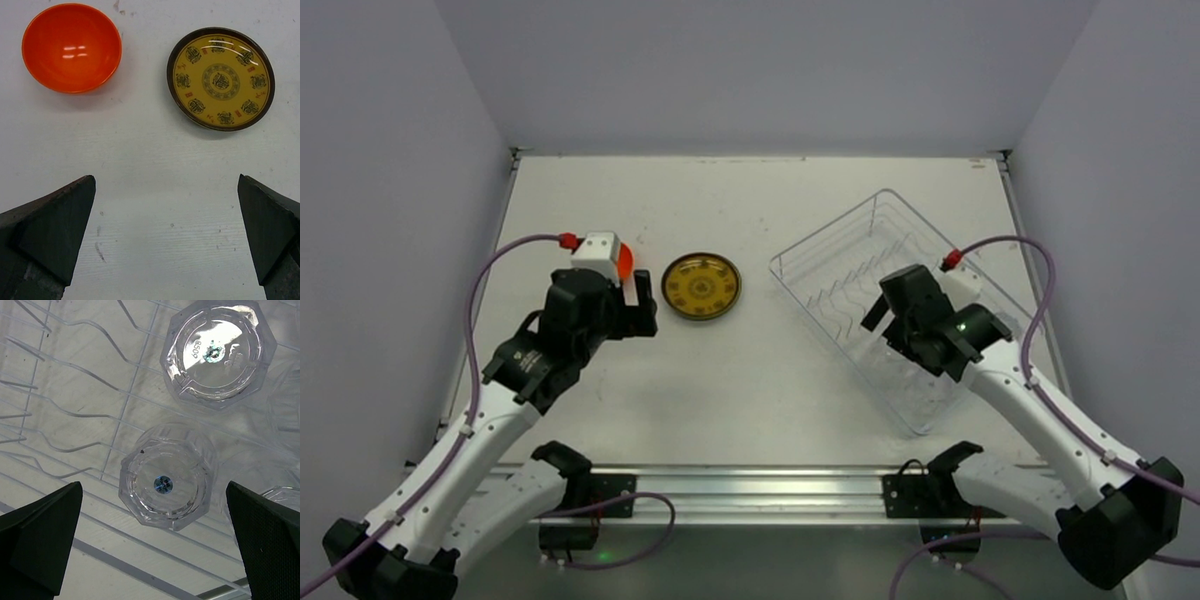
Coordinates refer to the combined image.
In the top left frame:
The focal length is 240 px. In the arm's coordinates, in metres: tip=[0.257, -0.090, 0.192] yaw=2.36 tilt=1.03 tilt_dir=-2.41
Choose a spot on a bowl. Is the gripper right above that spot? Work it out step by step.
Bowl: at (72, 47)
Going straight down, the gripper lands at: (156, 195)
Offset right in the image ≈ -0.112 m
Offset up in the image ≈ 0.185 m
Image right, in the arm's axes = (cos(yaw), sin(yaw)) = (cos(2.36), sin(2.36)) = (-0.710, 0.704)
Image up, in the arm's axes = (-sin(yaw), cos(yaw)) = (-0.704, -0.710)
Move = offset right × image right + offset up × image up = -0.112 × (-0.710, 0.704) + 0.185 × (-0.704, -0.710) = (-0.051, -0.210) m
Target = tip + move = (0.257, -0.090) + (-0.051, -0.210) = (0.206, -0.300) m
Distance to move = √((-0.051)² + (-0.210)²) = 0.216 m
Lined up (within 0.02 m)? 0.216 ≥ 0.02, so no
